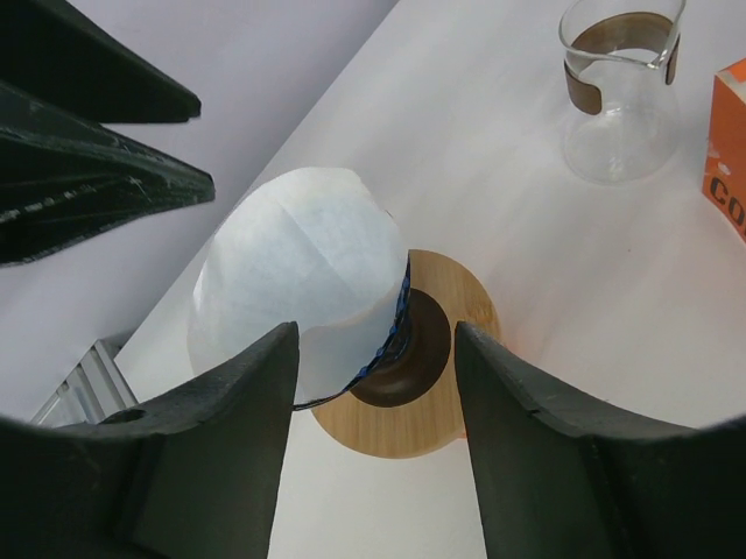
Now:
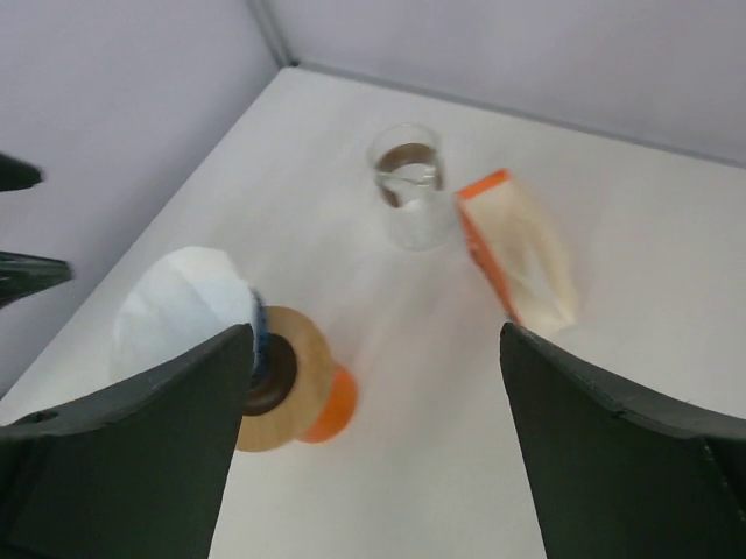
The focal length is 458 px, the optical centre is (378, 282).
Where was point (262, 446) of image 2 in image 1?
[393, 452]
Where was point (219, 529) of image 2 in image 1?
[337, 521]
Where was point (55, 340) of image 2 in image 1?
[182, 283]
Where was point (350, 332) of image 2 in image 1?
[511, 292]
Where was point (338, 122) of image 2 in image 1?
[498, 20]
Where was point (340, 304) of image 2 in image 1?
[499, 254]
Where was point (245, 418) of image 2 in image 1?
[372, 407]
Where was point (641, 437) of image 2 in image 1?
on the gripper
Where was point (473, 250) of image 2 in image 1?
[716, 179]
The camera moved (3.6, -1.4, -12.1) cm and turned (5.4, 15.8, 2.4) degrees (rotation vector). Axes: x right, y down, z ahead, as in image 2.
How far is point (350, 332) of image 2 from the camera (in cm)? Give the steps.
Match in image 1: (511, 292)
Lens distortion: small
With the camera's turn undone = (511, 292) rotated by (-5.4, -15.8, -2.4) degrees = (383, 332)
Shift in x = 383 - 350 = 33 px
Pixels from centre = 383 - 378 = 5 px
Depth = (focal length * move right - pixels from centre * move ahead) / shift = (458 * 3.6 - 5 * (-12.1)) / 33 = (1648.8 - (-60.5)) / 33 = 1709.3 / 33 = 51.8 cm
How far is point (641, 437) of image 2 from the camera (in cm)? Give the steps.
Match in image 1: it moves with the camera, so can't triangulate
Depth ~ 7.0 cm
